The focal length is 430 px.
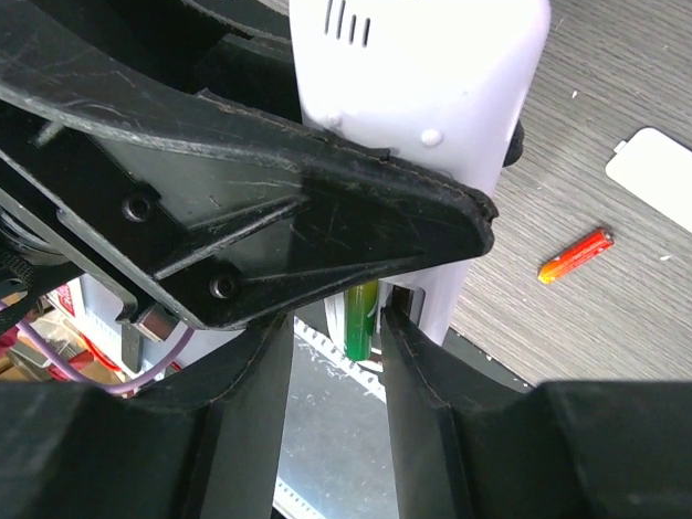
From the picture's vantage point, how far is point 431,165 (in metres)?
0.081

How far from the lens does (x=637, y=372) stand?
0.254 m

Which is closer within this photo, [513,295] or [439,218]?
[439,218]

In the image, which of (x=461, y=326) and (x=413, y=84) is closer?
(x=413, y=84)

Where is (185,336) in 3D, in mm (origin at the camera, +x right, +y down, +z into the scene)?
(-132, 63, 353)

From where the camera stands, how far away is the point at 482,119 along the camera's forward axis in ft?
0.245

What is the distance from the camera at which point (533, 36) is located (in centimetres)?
6.7

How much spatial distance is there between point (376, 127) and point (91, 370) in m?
2.942

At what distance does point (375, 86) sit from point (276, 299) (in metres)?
0.060

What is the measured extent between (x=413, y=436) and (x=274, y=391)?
0.044 metres

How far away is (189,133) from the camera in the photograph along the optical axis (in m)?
0.080

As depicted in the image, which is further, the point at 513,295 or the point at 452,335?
the point at 452,335

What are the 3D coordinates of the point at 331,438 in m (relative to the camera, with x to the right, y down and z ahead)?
(-0.017, 0.205, 0.492)

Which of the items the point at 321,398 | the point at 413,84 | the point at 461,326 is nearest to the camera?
the point at 413,84

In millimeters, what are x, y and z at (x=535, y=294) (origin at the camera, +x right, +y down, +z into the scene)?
(116, 21, 264)

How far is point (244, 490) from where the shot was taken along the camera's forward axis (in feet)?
0.261

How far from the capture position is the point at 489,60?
67 mm

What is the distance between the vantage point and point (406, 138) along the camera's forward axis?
0.078m

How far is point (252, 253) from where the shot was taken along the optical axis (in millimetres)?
110

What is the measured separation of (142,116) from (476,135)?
0.204 feet

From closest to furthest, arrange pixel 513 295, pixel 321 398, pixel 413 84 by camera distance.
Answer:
pixel 413 84
pixel 513 295
pixel 321 398

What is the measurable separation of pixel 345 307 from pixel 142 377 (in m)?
0.261

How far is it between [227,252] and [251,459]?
0.171 ft
